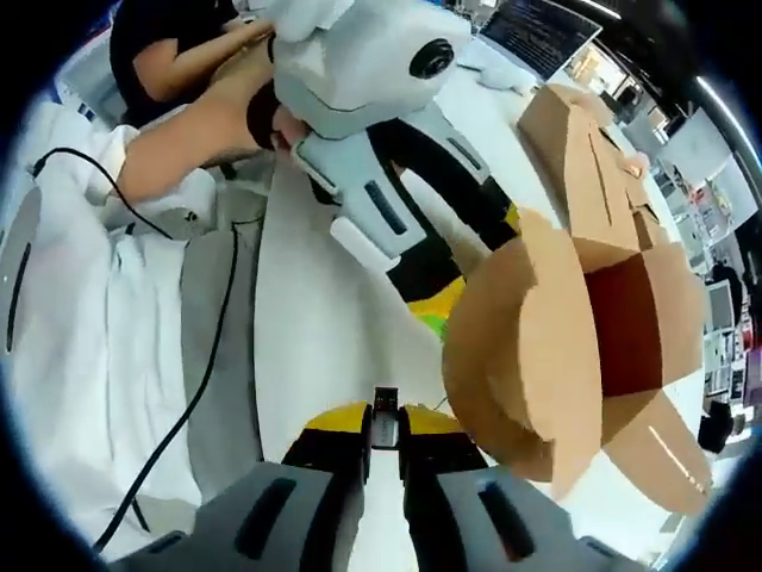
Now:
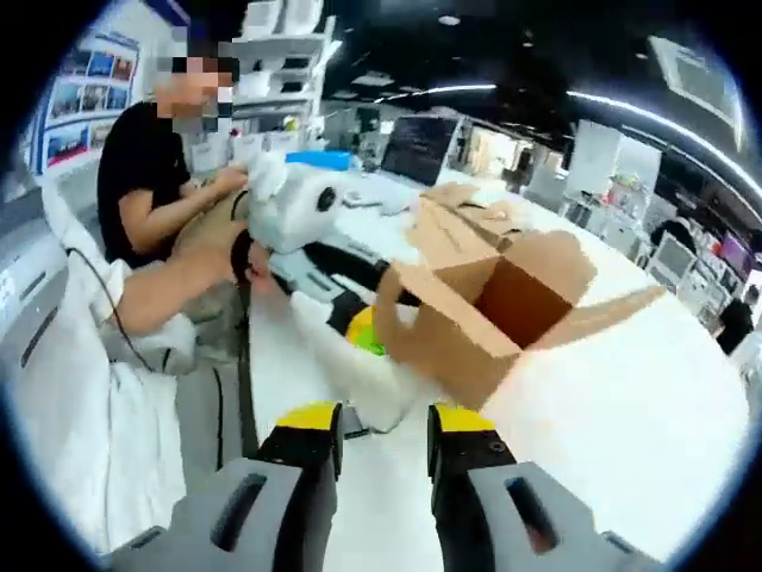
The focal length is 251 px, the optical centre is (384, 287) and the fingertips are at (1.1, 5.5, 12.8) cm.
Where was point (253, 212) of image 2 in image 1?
[278, 59]
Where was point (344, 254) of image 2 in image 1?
[437, 150]
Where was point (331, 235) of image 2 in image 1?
[424, 114]
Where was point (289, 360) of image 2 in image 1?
[318, 273]
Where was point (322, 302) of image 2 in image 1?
[384, 252]
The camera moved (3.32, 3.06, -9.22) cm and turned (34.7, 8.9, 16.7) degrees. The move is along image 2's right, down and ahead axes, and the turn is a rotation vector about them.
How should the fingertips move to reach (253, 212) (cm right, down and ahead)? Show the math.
In image 1: (278, 59)
Lens distortion: too large to triangulate
Estimated depth ≈ 18.9 cm
Right of the camera ≈ -11.4 cm
Down from the camera ≈ -6.4 cm
From the fingertips = (right, down, depth) - fingertips = (-11.4, -6.4, 18.9) - (1.1, 5.5, 12.8) = (-12.5, -11.9, 6.1) cm
If I closed now, would that point be between the fingertips? no
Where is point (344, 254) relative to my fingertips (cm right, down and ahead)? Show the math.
In image 1: (437, 150)
Lens distortion: too large to triangulate
Estimated depth ≈ 24.1 cm
Right of the camera = (x - centre x) * depth / focal length = (344 - 384) * 24.1 / 251 = -3.8 cm
Down from the camera = (y - centre y) * depth / focal length = (254 - 287) * 24.1 / 251 = -3.2 cm
From the fingertips = (right, down, depth) - fingertips = (-3.8, -3.2, 24.1) - (1.1, 5.5, 12.8) = (-4.9, -8.7, 11.3) cm
If I closed now, would that point be between the fingertips? no
